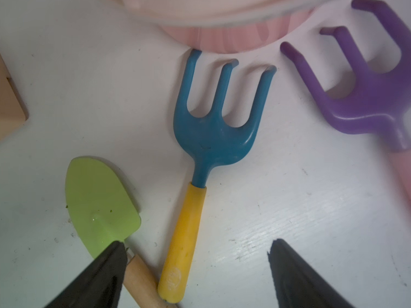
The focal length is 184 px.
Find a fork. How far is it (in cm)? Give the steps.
Location: (217, 124)
Opposite edges: (160, 295), (233, 59)
Apparent span = √((233 - 160)² + (295 - 59)²) = 247 px
Actual span ≈ 20.3 cm
Distance from the camera = focal length × actual span / apparent span = 184 × 20.3 / 247 = 15.1 cm
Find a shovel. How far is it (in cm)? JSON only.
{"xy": [100, 201], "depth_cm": 18.0}
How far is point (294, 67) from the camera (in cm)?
16.0
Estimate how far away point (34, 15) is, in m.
0.193
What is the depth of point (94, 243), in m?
0.184
